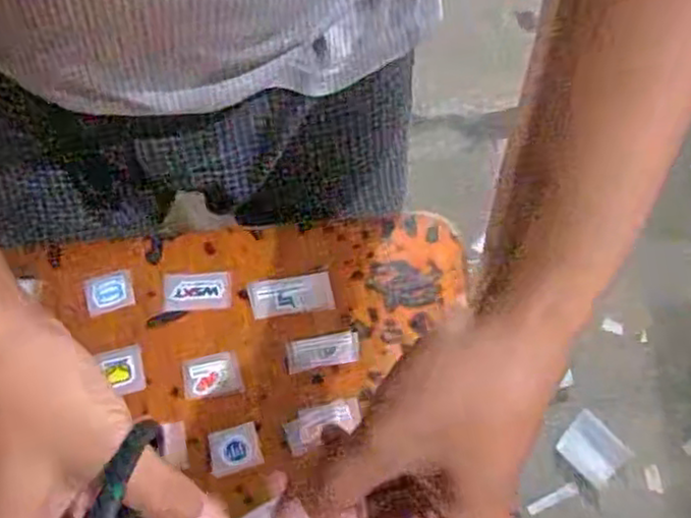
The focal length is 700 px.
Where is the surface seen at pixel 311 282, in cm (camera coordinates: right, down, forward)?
(-2.4, 1.7, 49.3)

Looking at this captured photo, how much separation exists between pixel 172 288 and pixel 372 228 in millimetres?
149

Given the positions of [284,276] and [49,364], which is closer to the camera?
[49,364]

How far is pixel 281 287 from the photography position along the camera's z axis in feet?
1.594

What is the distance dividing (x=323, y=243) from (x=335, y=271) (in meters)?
0.023

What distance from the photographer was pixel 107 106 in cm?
40.9

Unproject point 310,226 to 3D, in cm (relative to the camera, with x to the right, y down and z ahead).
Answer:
(-2.6, -2.3, 51.0)

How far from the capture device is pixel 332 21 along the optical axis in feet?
1.406

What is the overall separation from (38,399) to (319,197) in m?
0.289

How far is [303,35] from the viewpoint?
1.369 ft

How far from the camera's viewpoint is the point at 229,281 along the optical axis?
0.490 m

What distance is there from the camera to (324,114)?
0.514m

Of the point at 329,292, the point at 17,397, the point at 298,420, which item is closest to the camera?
the point at 17,397

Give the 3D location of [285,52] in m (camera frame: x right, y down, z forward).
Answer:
(-0.036, -0.121, 0.422)

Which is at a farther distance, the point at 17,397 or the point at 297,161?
the point at 297,161

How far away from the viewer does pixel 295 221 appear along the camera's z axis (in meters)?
0.510

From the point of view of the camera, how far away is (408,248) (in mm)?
508

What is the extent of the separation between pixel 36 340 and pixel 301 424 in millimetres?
211

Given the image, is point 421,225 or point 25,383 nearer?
point 25,383

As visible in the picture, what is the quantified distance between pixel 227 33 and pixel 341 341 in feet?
0.698

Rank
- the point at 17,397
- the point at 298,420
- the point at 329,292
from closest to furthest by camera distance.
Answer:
1. the point at 17,397
2. the point at 298,420
3. the point at 329,292

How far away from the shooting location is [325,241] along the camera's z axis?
505 mm

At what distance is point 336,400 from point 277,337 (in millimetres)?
59
